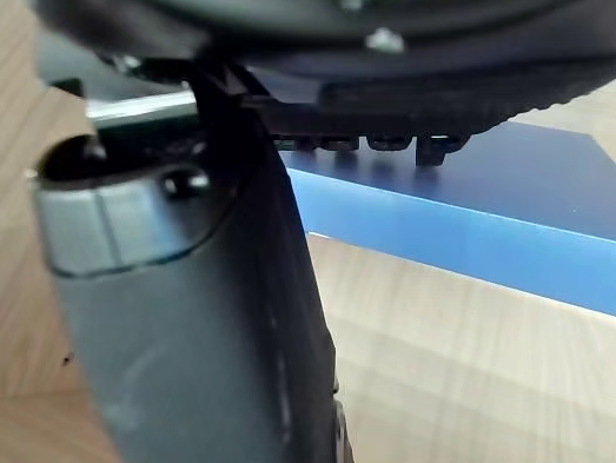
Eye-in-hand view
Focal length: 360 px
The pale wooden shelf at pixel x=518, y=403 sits 30.9 cm from the camera.
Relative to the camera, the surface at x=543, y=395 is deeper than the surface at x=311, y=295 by 23.2 cm.
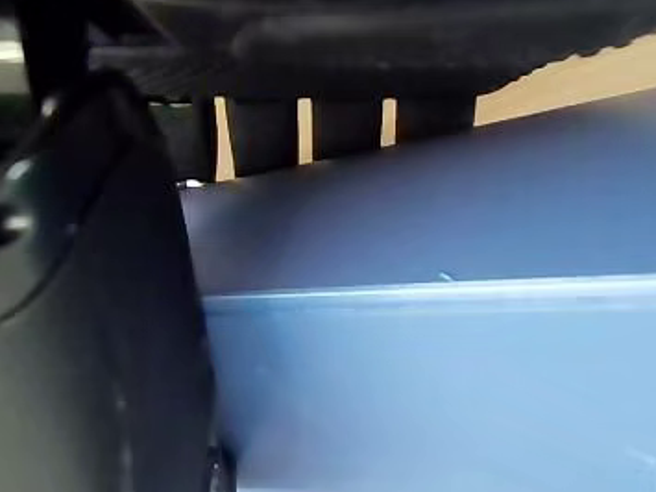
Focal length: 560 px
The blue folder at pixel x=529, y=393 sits 6.8 cm from the camera.
